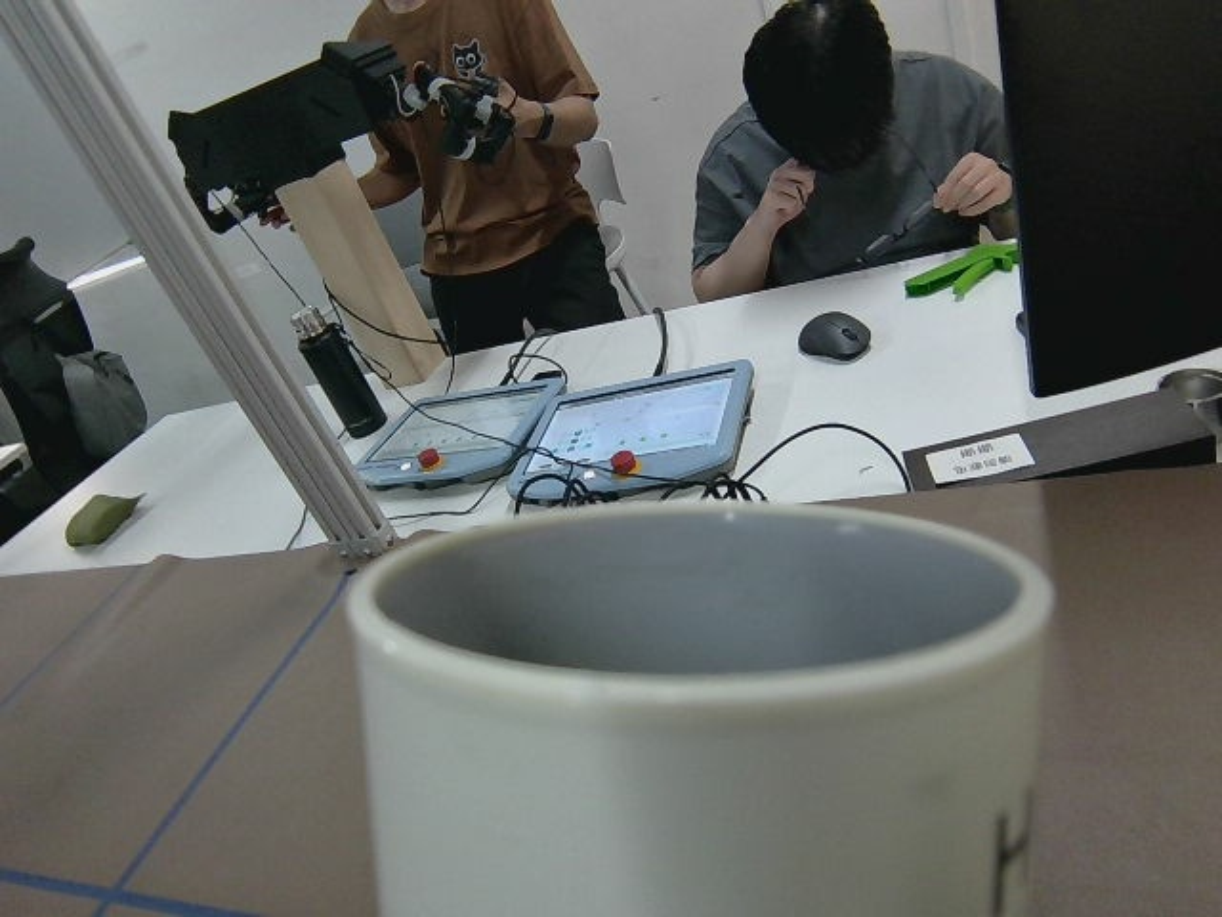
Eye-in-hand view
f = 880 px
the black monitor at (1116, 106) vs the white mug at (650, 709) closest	the white mug
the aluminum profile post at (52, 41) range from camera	68.4cm
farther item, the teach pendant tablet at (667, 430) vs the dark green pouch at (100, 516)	the dark green pouch
